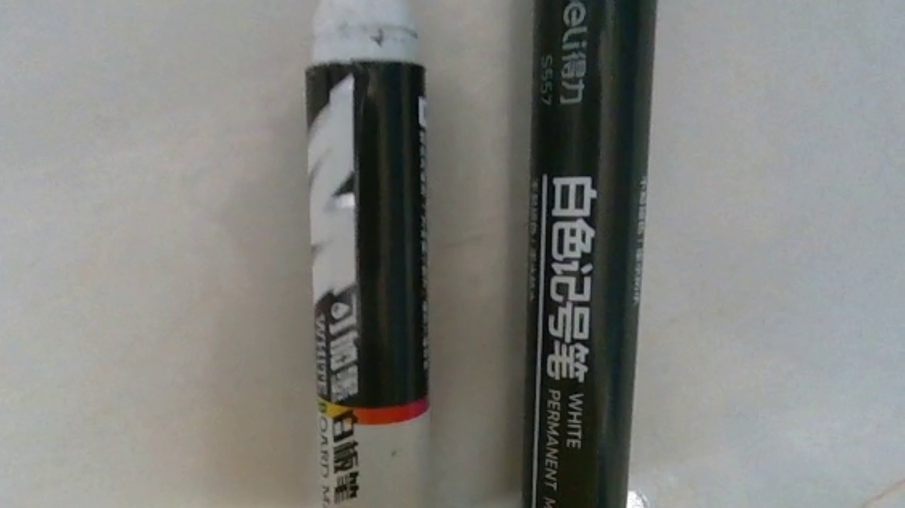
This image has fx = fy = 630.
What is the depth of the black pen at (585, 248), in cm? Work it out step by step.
Actual size ≈ 1.4 cm
Endpoints: (531, 247), (643, 250)
Apparent size = √((643 − 531)² + (250 − 247)²) = 112 px
Distance from the camera = focal length × actual size / apparent size = 630 × 1.4 / 112 = 7.9 cm
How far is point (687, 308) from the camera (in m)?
0.096
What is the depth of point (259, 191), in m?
0.090
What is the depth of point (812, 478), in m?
0.103
